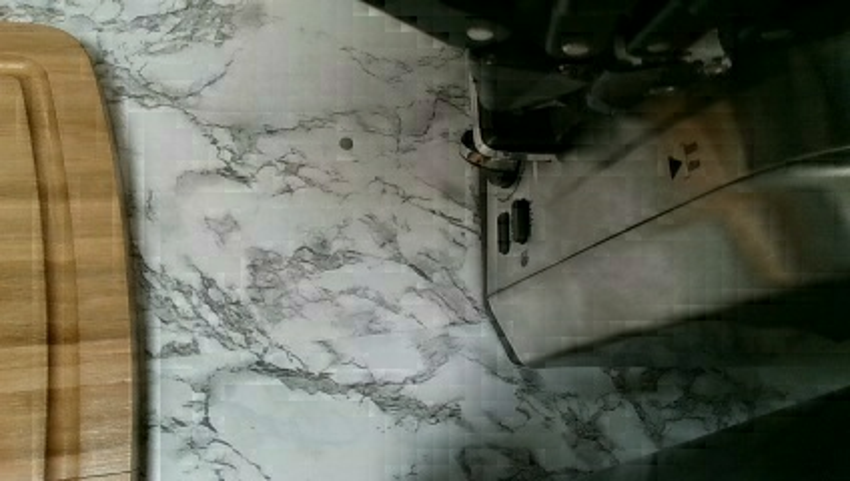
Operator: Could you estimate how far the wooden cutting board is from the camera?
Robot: 21.0 centimeters
